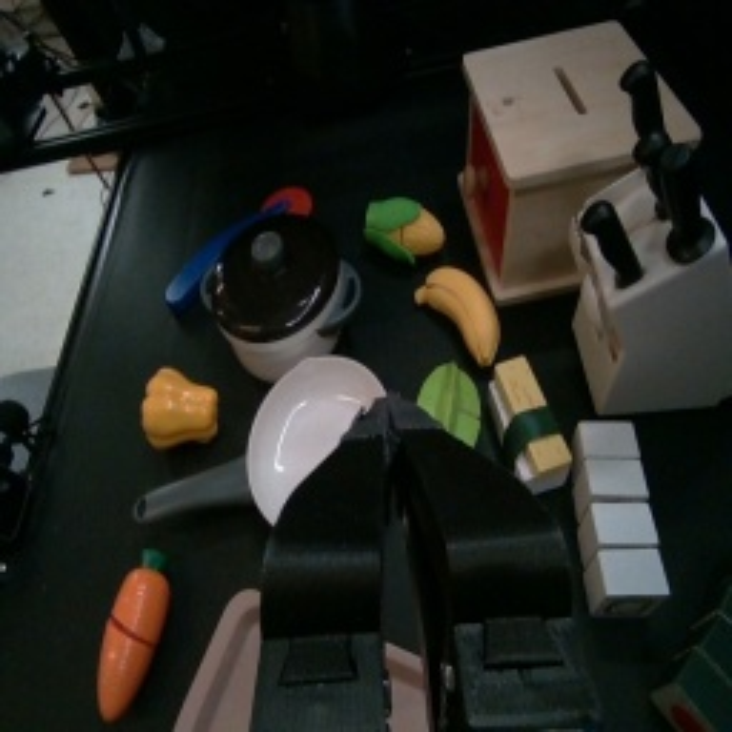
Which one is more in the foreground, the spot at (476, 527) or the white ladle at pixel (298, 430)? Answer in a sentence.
Of the two, the spot at (476, 527) and the white ladle at pixel (298, 430), the one nearest the camera is the spot at (476, 527).
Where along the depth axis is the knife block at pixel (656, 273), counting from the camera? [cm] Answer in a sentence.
From the look of it, the knife block at pixel (656, 273) is 26.6 cm from the camera.
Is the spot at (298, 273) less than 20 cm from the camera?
nope
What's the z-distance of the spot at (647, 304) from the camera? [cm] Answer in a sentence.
The photo places the spot at (647, 304) at a depth of 27.8 cm.
